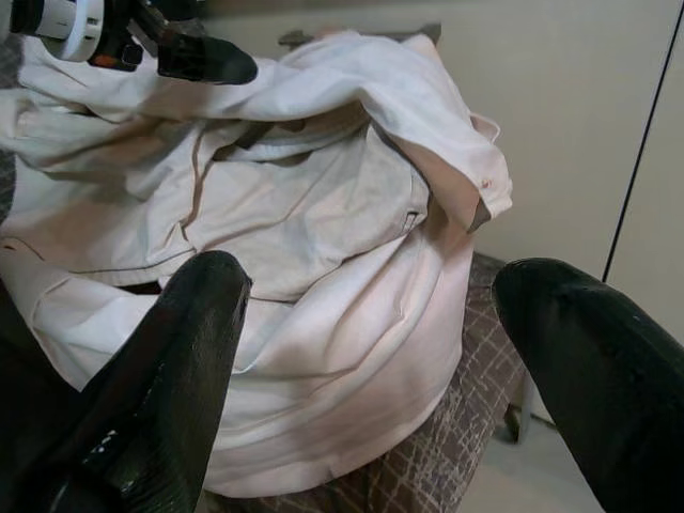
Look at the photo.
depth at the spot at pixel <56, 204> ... 418 millimetres.
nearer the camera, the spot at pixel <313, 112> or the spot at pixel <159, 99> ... The spot at pixel <313, 112>.
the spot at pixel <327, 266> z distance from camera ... 296 millimetres.
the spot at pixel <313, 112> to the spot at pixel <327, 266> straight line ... 115 millimetres.
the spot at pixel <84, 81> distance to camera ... 437 millimetres.
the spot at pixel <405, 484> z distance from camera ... 385 millimetres.
